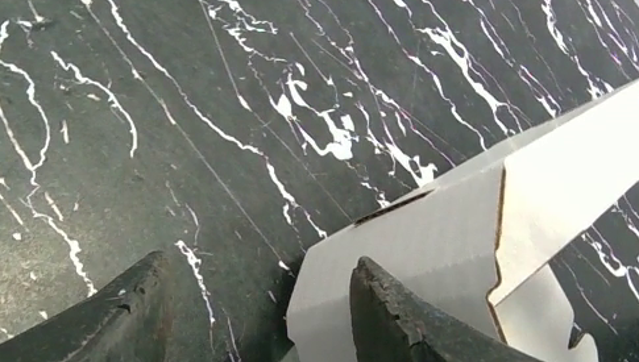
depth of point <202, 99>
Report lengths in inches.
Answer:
7.9 inches
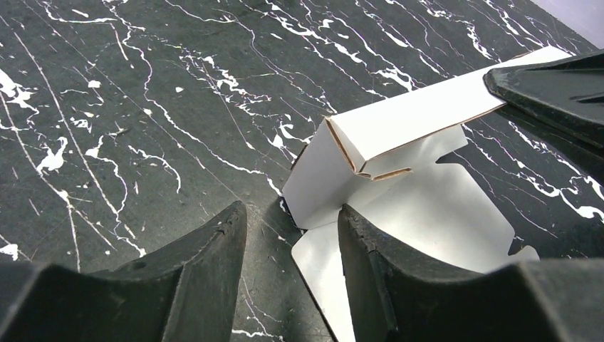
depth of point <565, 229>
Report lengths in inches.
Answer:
9.9 inches
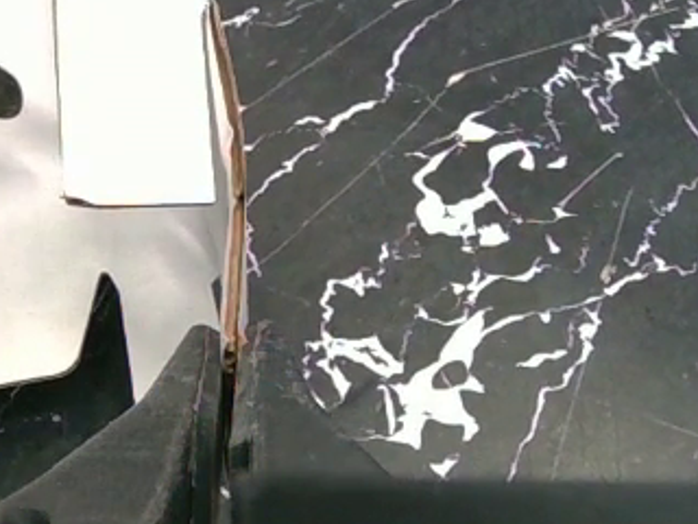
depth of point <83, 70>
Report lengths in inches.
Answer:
5.1 inches
